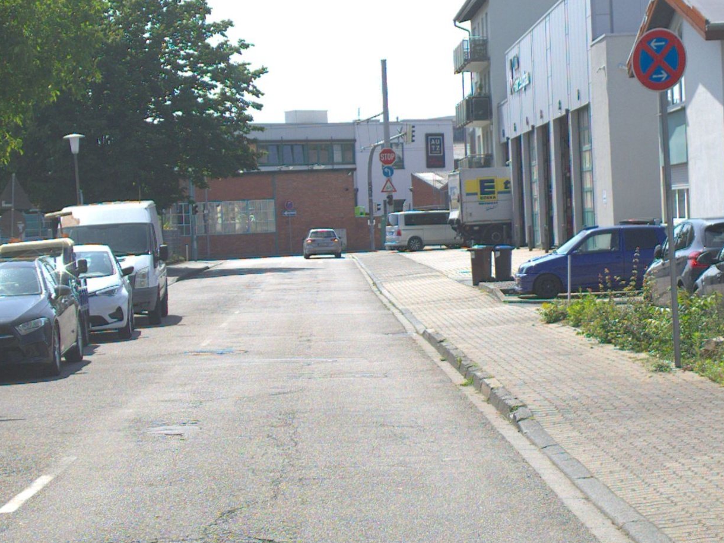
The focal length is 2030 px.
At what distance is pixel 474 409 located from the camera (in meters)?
17.4

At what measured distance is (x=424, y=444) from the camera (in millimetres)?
14847

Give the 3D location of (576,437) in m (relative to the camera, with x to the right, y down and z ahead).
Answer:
(1.57, 1.21, 14.87)

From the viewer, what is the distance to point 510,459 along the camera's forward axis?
13765mm

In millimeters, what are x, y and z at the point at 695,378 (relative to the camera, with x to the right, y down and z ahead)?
(2984, 948, 18207)

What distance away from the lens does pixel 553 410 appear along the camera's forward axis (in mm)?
16268

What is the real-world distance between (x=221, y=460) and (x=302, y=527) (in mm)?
3137

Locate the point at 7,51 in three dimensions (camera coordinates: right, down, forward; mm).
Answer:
(-7678, -4723, 44042)

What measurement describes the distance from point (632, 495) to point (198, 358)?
1404cm

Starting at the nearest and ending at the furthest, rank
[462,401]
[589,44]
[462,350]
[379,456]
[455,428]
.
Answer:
[379,456] < [455,428] < [462,401] < [462,350] < [589,44]

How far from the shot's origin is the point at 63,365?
24373 millimetres

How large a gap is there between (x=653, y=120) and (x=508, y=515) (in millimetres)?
48267

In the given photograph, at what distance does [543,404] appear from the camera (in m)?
16.7

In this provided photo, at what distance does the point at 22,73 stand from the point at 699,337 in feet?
92.3

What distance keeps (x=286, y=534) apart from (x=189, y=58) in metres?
69.8

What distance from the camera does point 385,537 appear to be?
10.3 meters

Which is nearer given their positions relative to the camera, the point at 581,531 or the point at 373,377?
the point at 581,531

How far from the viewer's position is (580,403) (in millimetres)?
16532

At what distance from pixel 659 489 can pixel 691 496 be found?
0.50 metres

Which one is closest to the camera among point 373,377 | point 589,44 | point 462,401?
point 462,401

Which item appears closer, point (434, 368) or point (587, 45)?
point (434, 368)

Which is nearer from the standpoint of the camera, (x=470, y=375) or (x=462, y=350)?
(x=470, y=375)

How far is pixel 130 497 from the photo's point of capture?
11.9 metres
